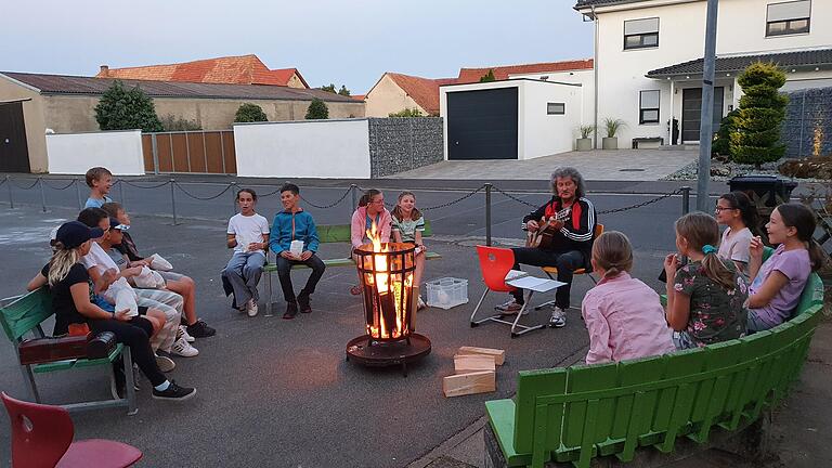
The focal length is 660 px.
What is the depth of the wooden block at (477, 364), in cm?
520.3
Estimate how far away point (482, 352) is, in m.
5.414
